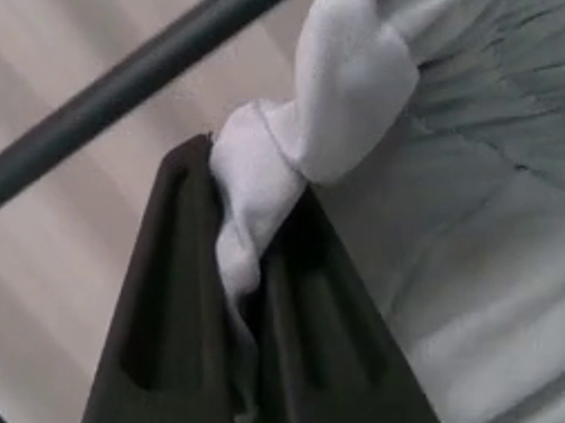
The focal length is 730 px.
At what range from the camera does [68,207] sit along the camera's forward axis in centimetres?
101.5

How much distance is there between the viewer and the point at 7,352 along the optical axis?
1.104 meters

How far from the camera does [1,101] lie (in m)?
0.938

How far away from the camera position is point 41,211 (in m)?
1.011

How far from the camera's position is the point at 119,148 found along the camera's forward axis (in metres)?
0.985

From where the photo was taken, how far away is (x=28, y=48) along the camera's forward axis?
0.912 meters

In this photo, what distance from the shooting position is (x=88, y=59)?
36.50 inches
